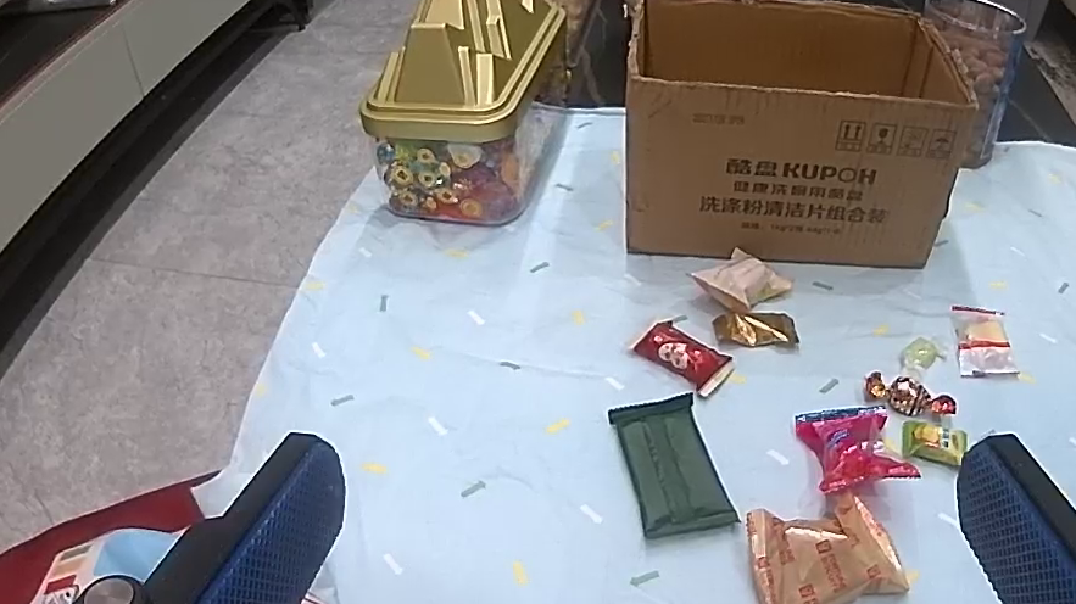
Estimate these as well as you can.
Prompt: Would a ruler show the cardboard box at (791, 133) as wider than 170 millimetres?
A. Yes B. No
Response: A

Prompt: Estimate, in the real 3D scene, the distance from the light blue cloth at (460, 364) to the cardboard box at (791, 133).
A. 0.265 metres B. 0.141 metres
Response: A

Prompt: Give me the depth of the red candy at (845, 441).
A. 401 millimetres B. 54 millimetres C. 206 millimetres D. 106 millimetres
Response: A

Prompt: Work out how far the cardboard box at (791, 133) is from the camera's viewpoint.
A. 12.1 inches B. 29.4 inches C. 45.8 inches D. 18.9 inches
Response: D

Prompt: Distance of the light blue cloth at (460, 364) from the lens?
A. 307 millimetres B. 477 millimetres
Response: B

